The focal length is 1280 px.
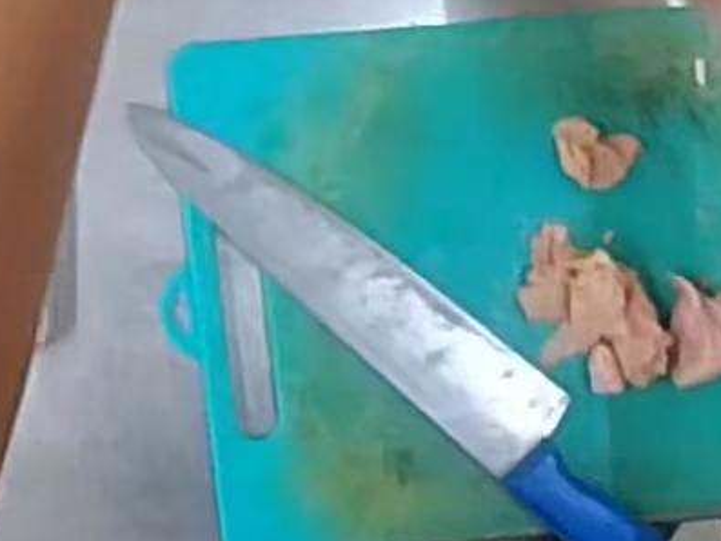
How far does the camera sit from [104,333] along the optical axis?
619mm

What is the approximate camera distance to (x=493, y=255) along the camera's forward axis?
61.6cm

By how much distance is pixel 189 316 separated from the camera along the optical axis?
616 millimetres

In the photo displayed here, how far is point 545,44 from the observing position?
60.6 centimetres

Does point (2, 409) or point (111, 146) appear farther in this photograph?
point (111, 146)

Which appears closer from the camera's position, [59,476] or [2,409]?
[2,409]

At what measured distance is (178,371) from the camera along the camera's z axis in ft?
2.029

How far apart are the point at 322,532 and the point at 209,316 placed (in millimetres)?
117

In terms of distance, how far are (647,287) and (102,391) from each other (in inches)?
10.56

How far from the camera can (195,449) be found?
62.1 cm

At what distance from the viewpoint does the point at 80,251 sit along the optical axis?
61.3 centimetres

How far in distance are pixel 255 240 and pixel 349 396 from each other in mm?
87

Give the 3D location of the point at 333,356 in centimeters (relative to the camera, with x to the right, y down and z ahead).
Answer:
(-1.3, 4.1, 61.5)

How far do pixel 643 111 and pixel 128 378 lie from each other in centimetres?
28.0

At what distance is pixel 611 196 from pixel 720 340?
0.286 ft

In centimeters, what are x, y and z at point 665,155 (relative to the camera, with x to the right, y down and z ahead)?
(14.9, -5.6, 61.6)

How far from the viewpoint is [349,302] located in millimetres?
614

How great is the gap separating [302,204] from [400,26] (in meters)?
0.097

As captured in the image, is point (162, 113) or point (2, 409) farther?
point (162, 113)

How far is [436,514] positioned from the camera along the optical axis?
62.0 centimetres

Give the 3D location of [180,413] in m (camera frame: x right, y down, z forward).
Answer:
(-0.086, 0.069, 0.622)
